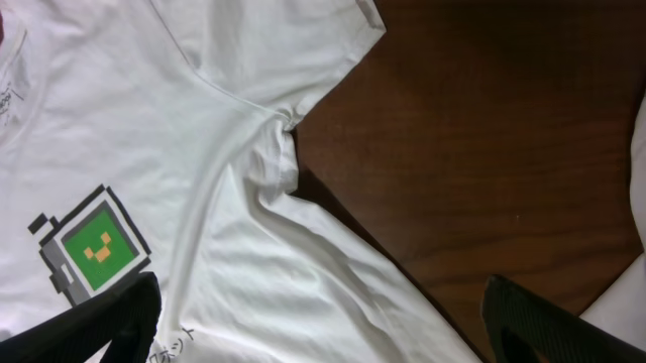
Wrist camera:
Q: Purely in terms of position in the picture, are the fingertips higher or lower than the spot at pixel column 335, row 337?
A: higher
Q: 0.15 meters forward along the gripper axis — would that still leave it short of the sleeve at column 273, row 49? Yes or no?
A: yes
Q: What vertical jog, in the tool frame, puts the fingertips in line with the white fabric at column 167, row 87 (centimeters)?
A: 3.0 centimeters up
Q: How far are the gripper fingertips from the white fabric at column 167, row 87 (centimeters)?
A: 23.9 centimeters
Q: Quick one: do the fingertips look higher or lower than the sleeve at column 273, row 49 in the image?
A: lower
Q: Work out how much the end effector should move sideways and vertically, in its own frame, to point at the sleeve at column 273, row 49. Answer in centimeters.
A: 3.6 centimeters to the left; 5.8 centimeters up
